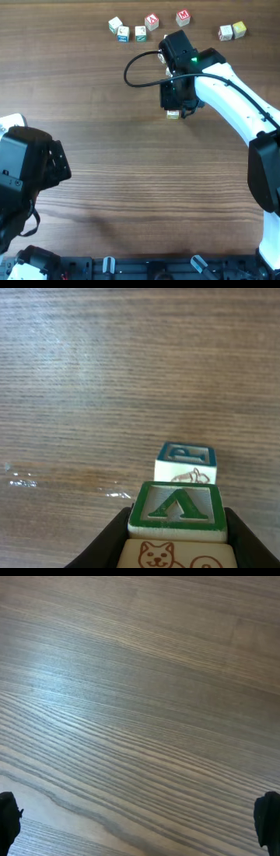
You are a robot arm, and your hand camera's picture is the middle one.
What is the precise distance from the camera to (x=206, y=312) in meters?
0.126

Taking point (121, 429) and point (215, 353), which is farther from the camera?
point (121, 429)

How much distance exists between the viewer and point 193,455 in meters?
0.132

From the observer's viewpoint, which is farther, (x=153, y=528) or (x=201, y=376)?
(x=201, y=376)

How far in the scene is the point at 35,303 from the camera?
0.485 feet

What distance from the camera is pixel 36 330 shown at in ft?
0.497

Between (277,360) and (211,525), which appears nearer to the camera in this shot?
(211,525)

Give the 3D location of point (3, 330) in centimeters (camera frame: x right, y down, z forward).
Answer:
(-7.7, -5.6, 15.6)

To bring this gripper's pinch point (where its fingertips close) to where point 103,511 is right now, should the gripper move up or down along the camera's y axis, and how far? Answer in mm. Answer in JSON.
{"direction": "down", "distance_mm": 20}

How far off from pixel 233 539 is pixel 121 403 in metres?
0.100

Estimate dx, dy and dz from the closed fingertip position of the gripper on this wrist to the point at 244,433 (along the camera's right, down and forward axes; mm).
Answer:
(45, -32, 42)

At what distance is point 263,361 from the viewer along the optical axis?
0.408 ft

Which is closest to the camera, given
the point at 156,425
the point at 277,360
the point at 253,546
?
the point at 253,546

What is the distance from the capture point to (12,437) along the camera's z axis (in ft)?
0.569

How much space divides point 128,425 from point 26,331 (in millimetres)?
79

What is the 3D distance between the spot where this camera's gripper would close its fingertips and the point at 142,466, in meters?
0.064

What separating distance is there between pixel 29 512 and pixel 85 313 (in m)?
0.136

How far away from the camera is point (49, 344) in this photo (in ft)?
0.497

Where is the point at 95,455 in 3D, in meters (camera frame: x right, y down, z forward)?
(-0.027, 0.017, 0.162)

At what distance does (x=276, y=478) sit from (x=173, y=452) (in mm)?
63

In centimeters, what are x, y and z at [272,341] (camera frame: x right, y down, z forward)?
(6.8, -4.5, 12.1)

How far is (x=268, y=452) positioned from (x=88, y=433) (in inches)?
4.22

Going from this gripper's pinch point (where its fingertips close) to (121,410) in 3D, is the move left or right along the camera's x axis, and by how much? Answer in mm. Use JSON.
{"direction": "left", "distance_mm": 24}

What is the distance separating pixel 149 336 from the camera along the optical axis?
0.448ft

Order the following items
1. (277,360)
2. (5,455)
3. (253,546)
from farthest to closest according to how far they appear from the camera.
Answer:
(5,455) > (277,360) > (253,546)

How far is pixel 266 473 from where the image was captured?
0.453 feet

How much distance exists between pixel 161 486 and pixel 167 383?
65mm
